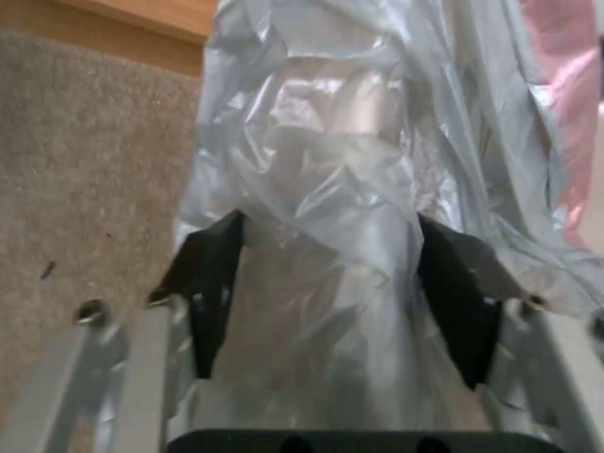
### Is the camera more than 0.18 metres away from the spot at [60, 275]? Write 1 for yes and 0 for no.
1

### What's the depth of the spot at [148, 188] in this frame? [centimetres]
Approximately 34.1 centimetres

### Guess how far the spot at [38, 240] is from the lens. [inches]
Approximately 11.5 inches

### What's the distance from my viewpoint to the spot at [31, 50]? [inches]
Approximately 13.2 inches

